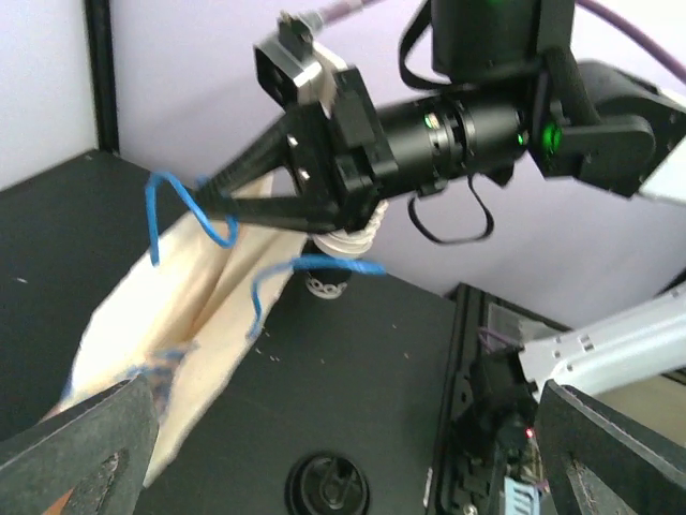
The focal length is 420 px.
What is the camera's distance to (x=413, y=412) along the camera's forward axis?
0.546 meters

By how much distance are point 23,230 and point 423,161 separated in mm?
606

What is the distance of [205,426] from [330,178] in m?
0.353

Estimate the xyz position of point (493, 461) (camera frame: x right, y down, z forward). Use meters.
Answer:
(0.179, 0.240, 0.498)

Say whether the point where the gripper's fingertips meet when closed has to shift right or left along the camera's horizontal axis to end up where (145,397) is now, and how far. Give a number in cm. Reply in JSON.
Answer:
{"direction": "left", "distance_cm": 4.4}

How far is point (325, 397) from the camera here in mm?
526

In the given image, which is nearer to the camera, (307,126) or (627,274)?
(307,126)

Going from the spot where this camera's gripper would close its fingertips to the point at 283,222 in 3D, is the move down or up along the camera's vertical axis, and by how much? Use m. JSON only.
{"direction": "up", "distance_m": 0.055}

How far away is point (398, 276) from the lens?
80.6 cm

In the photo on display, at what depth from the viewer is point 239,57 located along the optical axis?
0.657 m

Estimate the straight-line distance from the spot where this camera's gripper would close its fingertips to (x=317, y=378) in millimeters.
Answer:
466

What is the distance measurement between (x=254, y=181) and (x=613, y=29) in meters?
0.521

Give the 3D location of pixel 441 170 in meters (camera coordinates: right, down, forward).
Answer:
(0.057, -0.054, 0.249)

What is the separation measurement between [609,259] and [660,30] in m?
0.328

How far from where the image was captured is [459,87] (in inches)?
9.93

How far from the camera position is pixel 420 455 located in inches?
19.87

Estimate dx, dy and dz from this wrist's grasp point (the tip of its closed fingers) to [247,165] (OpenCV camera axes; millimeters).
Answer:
(-55, -87, 141)

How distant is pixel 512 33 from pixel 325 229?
0.142 metres

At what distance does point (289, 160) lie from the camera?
0.247 m

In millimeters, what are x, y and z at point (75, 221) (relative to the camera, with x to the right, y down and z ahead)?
(-404, -58, 626)

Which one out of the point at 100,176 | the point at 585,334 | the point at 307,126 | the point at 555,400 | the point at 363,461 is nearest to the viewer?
the point at 555,400

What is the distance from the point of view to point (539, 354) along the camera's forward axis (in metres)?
0.431

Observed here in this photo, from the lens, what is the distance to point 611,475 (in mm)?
69

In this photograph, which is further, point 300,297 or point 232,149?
point 232,149

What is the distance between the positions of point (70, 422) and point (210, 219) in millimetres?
180

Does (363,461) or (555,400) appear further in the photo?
(363,461)

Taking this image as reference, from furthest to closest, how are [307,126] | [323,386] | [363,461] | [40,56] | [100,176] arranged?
[100,176]
[40,56]
[323,386]
[363,461]
[307,126]
